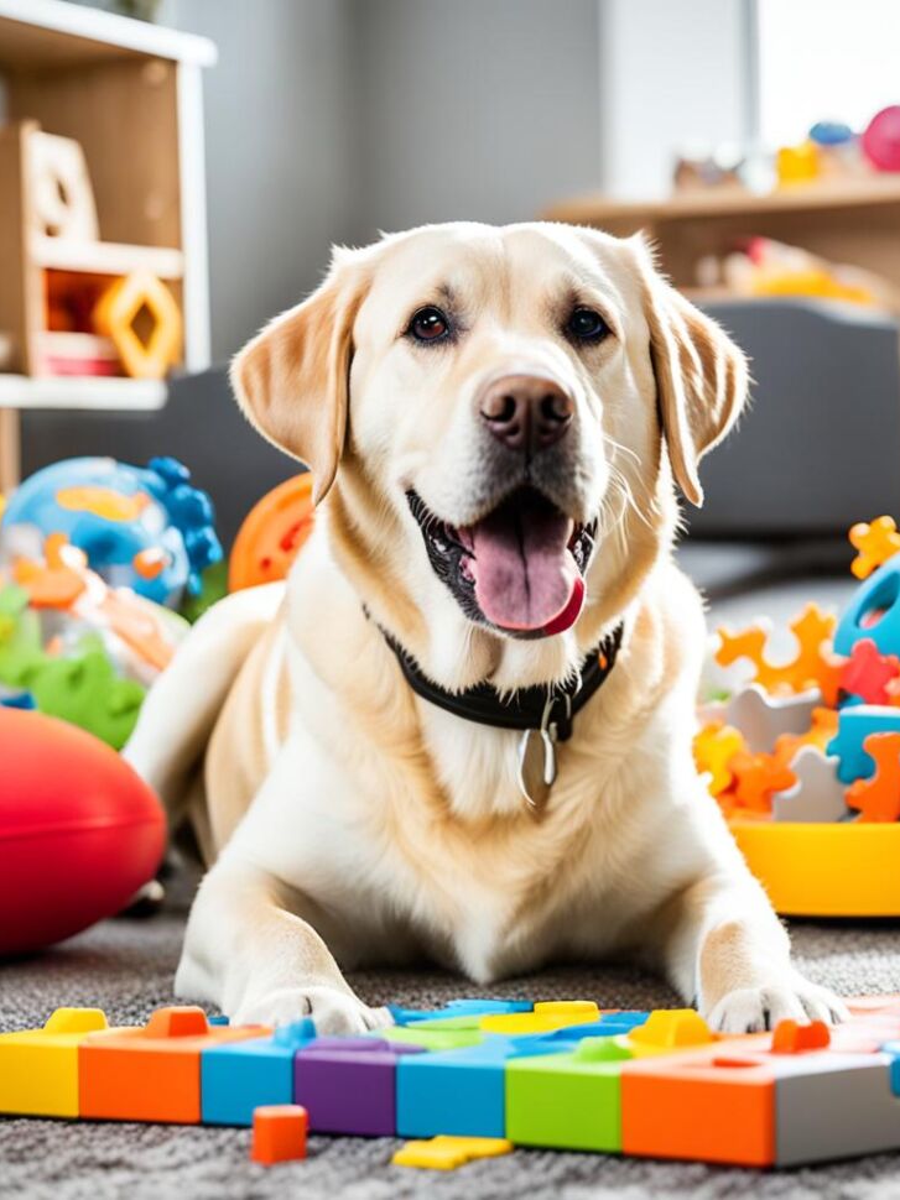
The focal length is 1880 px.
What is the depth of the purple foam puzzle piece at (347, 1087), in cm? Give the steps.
Opposite edges: (297, 1052), (416, 1052)
Physical size ≈ 8.1 cm
Size in pixels = 416 − 297 = 119 px
Depth = focal length × physical size ÷ size in pixels = 1880 × 8.1 ÷ 119 = 128.0 cm
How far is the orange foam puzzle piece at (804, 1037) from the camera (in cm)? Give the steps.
Opposite edges: (771, 1037), (830, 1037)
Physical size ≈ 3.9 cm
Size in pixels = 830 − 771 = 59 px
Depth = focal length × physical size ÷ size in pixels = 1880 × 3.9 ÷ 59 = 124.3 cm
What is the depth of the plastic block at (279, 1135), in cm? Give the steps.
Opposite edges: (279, 1104), (279, 1164)
Physical size ≈ 3.9 cm
Size in pixels = 1164 − 1104 = 60 px
Depth = focal length × physical size ÷ size in pixels = 1880 × 3.9 ÷ 60 = 122.2 cm
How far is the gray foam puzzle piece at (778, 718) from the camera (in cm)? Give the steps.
Opposite edges: (726, 706), (818, 705)
Physical size ≈ 11.8 cm
Size in pixels = √((818 − 726)² + (706 − 705)²) = 92 px
Depth = focal length × physical size ÷ size in pixels = 1880 × 11.8 ÷ 92 = 241.1 cm
